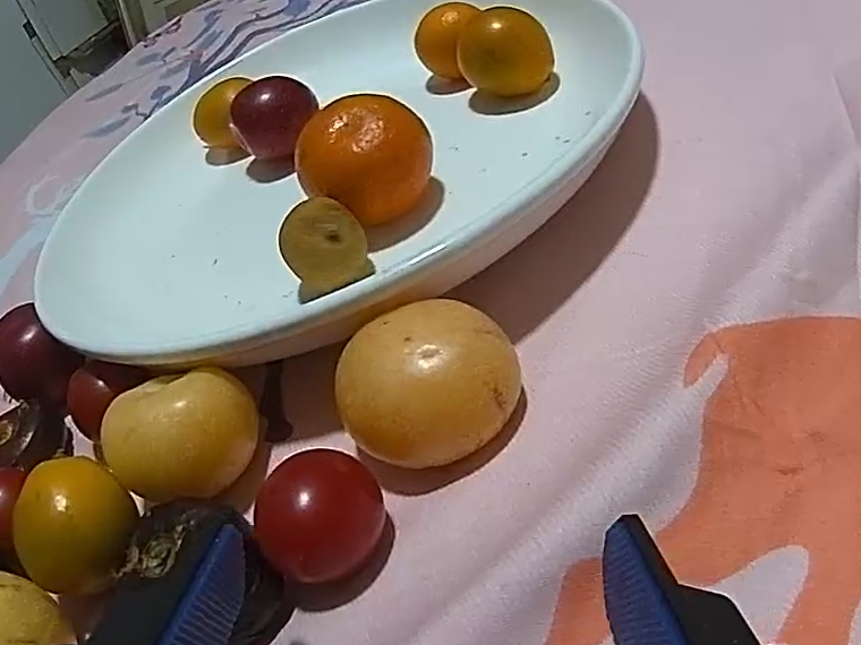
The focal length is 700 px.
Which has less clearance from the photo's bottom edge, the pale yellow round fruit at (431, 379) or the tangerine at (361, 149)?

the pale yellow round fruit

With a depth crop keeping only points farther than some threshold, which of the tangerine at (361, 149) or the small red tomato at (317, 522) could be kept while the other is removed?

the tangerine

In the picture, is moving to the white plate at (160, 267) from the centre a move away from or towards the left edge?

towards

